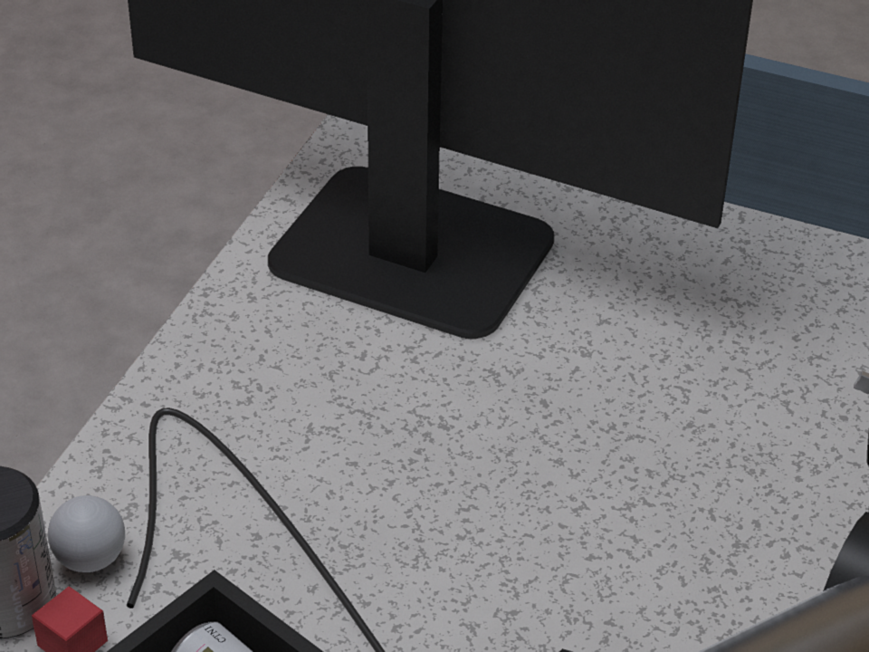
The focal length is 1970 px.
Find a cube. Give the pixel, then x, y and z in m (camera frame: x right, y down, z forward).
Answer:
[70,624], at (-0.256, 0.210, 1.382)

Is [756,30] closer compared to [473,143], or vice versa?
[473,143]

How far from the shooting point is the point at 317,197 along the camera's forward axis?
1.788 metres

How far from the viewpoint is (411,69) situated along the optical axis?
5.173 feet

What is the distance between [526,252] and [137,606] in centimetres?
49.9

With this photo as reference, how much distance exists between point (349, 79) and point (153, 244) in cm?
150.7

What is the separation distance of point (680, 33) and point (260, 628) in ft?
1.773

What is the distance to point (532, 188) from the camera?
5.967 feet

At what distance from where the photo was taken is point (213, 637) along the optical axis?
4.233ft

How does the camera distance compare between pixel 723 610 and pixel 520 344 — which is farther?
pixel 520 344

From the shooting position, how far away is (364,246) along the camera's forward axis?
173.7cm

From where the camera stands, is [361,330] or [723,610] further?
[361,330]

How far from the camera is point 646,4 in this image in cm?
147.4

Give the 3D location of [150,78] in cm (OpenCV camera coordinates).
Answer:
(-49.8, -43.4, 344.6)

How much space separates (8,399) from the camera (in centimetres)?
284.0

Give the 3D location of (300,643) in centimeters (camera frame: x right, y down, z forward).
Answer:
(-9.0, 21.4, 132.3)

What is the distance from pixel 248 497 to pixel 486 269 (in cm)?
32.6

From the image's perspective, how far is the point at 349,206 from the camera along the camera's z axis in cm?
178.0
